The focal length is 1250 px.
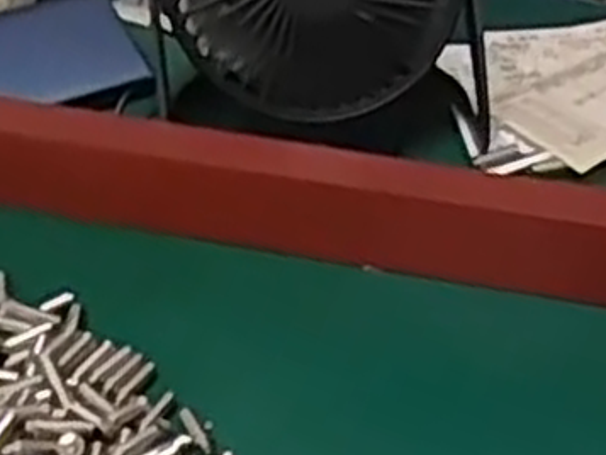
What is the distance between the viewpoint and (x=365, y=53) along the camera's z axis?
21.35 inches

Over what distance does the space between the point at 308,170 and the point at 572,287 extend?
0.364 ft

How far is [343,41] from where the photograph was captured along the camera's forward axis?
0.54 m

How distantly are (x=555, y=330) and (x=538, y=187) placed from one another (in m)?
0.06

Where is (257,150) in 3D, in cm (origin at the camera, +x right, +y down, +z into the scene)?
(-1.7, -3.0, 49.5)

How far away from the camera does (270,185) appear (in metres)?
0.49

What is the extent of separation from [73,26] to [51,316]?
213 millimetres

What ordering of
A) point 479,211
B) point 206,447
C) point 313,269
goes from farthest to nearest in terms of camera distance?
point 313,269 > point 479,211 > point 206,447

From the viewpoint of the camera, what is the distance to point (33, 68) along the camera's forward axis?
2.056ft

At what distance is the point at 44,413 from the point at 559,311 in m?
0.19

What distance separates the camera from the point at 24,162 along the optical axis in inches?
20.54

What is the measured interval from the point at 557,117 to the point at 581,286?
0.13 m

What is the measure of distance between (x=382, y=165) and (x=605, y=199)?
88mm

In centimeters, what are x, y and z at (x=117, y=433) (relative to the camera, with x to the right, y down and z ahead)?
(-5.9, 6.7, 41.9)

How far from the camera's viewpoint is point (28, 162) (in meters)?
0.52

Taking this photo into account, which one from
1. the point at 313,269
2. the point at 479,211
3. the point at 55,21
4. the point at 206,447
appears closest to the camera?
the point at 206,447

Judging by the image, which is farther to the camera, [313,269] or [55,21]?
[55,21]

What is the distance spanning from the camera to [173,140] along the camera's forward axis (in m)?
0.51

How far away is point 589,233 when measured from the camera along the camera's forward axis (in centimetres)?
45.2

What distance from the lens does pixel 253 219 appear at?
0.50 meters

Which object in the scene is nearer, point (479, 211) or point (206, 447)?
point (206, 447)

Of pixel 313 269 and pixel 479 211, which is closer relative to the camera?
pixel 479 211

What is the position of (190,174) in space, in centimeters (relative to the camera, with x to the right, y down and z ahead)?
(-4.3, -2.1, 50.0)
